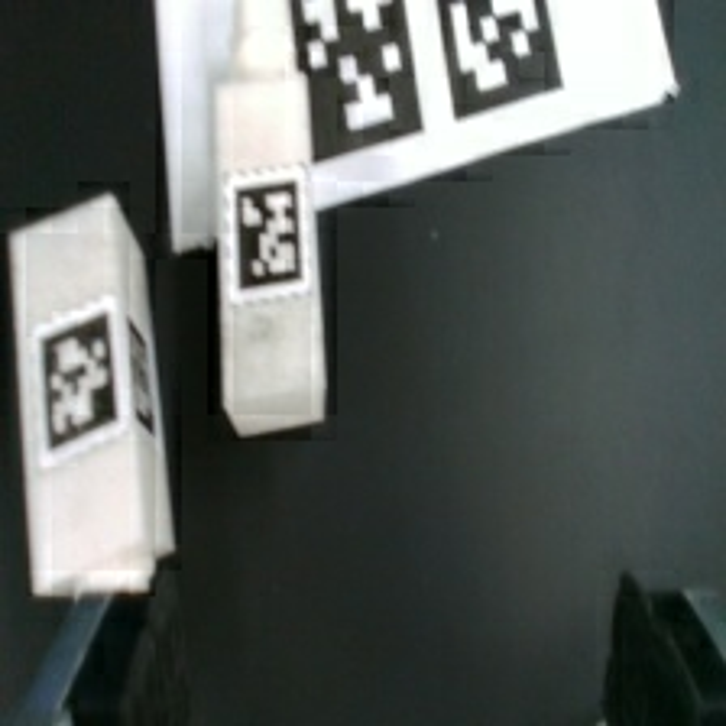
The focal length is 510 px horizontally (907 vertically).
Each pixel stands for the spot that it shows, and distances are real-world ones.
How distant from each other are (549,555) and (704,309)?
0.290ft

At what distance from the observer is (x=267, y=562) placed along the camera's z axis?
17.6cm

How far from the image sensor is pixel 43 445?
148 millimetres

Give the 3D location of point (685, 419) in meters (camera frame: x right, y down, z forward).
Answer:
(0.122, 0.014, 0.198)

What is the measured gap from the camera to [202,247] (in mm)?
192

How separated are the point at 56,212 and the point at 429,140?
142 mm

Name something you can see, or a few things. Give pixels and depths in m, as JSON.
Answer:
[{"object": "marker board", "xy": [422, 72], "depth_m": 0.211}]

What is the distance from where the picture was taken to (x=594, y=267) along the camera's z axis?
204 millimetres

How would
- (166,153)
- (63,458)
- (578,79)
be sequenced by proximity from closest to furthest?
(63,458)
(166,153)
(578,79)

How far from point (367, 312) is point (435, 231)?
0.109 feet

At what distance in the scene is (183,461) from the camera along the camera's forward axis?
0.179m

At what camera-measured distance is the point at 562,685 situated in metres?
0.178

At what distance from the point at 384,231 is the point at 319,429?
51 mm

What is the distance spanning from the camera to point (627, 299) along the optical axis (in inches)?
8.00

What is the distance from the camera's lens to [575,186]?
20.9cm

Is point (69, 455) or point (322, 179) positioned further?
point (322, 179)

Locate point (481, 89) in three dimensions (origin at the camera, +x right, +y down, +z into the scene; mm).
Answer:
(47, -62, 212)

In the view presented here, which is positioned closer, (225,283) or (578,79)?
(225,283)
